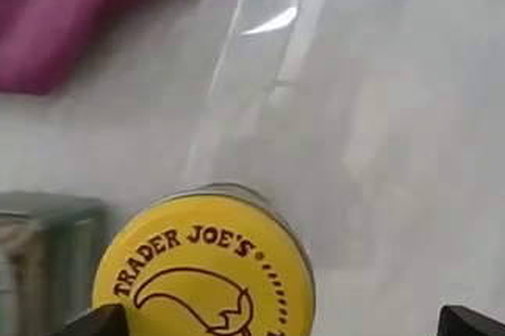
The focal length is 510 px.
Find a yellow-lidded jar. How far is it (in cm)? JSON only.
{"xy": [204, 268], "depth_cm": 10.3}
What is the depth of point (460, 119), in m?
0.20
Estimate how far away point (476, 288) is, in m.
0.21
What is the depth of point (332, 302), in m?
0.21
